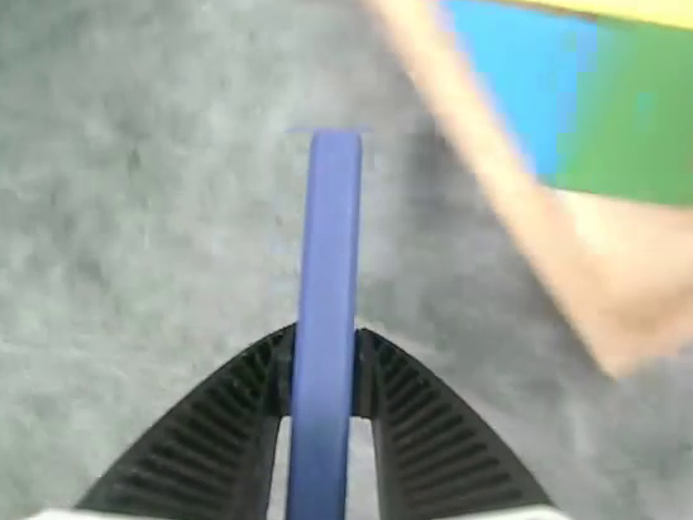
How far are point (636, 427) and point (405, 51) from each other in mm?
130

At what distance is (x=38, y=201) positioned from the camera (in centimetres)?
14.1

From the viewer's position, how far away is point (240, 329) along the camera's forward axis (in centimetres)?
15.7

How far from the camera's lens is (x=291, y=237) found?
14.4 centimetres

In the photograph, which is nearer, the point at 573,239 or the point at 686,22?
the point at 686,22

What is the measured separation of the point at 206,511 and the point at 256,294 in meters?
0.077

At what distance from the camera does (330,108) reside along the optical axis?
0.422 feet

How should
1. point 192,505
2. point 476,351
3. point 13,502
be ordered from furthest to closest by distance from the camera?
point 13,502, point 476,351, point 192,505

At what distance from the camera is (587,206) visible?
13.5 cm

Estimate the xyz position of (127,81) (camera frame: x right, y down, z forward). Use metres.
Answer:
(-0.048, -0.039, 0.127)

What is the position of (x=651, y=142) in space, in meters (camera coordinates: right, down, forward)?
(0.065, -0.025, 0.120)

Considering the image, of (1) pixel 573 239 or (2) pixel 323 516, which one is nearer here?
(2) pixel 323 516

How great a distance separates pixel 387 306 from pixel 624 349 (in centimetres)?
6.2

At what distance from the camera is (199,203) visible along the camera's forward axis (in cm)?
14.0

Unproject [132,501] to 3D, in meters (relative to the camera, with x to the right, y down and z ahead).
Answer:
(-0.029, 0.033, 0.079)

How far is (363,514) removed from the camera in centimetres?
18.7

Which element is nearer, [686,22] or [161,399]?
[686,22]

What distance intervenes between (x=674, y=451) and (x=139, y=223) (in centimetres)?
16.8

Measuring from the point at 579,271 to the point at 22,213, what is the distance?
13.6 cm

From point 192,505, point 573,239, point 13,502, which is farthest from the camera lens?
point 13,502

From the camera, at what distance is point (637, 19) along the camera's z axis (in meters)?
0.109

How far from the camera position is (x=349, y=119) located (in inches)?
5.11

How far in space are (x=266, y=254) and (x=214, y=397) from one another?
2.03 inches
